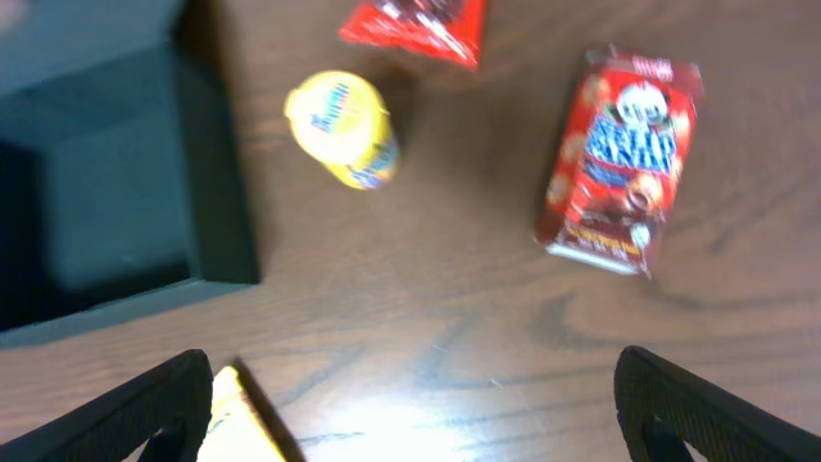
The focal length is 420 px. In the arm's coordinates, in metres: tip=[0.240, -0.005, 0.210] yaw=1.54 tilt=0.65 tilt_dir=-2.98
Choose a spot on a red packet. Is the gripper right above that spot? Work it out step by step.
Red packet: pixel (629, 132)
Spot straight below the gripper: (450, 336)
Offset right in the image ≈ 0.121 m
Offset up in the image ≈ 0.133 m
Image right, in the arm's axes = (cos(yaw), sin(yaw)) = (cos(1.54), sin(1.54)) = (0.031, 1.000)
Image up, in the arm's axes = (-sin(yaw), cos(yaw)) = (-1.000, 0.031)
Move = offset right * image right + offset up * image up = 0.121 * (0.031, 1.000) + 0.133 * (-1.000, 0.031) = (-0.129, 0.125) m
Goal = tip + move = (0.240, -0.005) + (-0.129, 0.125) = (0.111, 0.120) m
Length of the move = sqrt((-0.129)^2 + 0.125^2) = 0.180 m
Lined up (within 0.02 m)? 0.180 >= 0.02, so no
